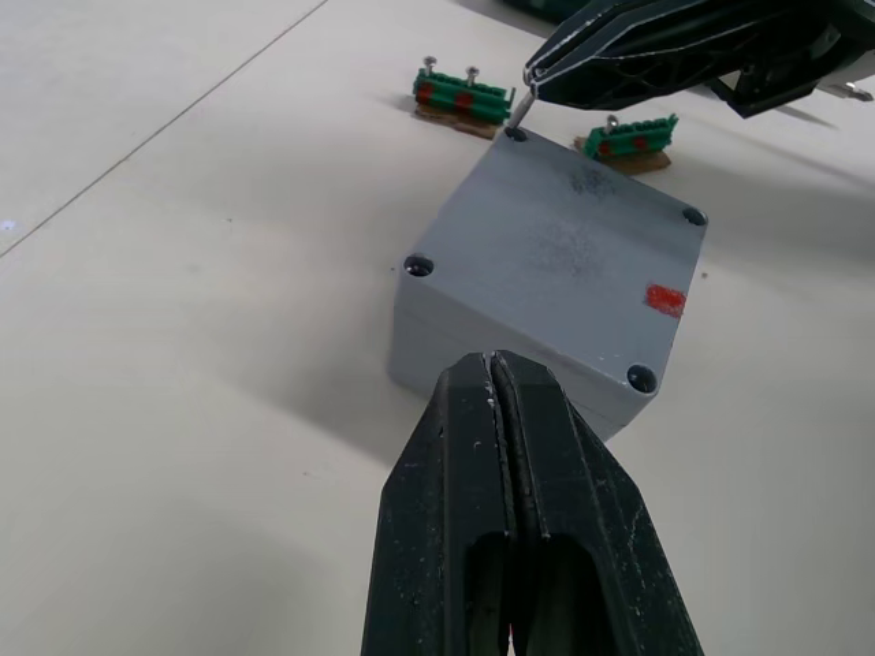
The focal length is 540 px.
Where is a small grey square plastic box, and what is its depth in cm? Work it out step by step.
Position in the image: (554, 260)
Edges: (415, 245), (678, 322)
Apparent size = √((678 − 415)² + (322 − 245)²) = 274 px
True size ≈ 7.2 cm
Distance = focal length × true size ÷ apparent size = 540 × 7.2 ÷ 274 = 14.2 cm
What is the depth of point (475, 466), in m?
0.064
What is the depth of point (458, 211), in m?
0.149
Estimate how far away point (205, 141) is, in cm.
23.7
